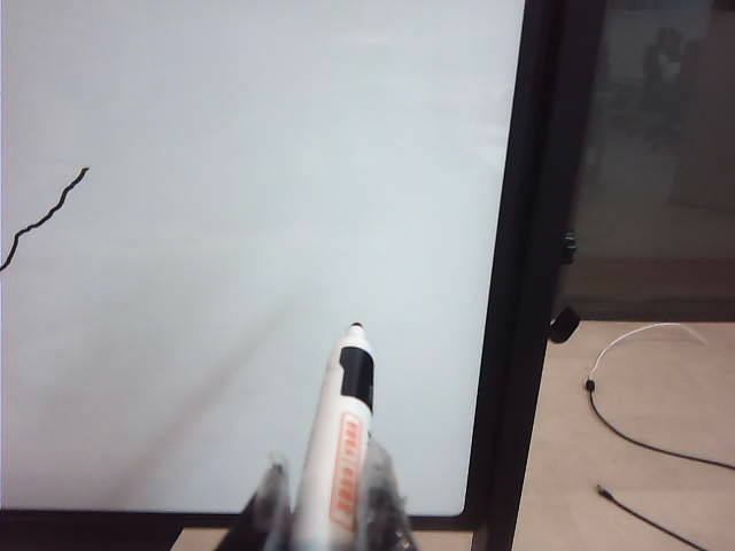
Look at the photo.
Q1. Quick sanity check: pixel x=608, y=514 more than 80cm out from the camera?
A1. Yep.

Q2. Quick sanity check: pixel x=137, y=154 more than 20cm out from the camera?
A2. Yep.

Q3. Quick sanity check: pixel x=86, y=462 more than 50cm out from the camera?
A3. Nope.

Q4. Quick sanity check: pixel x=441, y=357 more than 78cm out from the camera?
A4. Nope.

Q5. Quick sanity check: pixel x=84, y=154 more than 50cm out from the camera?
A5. Nope.

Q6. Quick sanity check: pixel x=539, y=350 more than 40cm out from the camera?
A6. Nope.

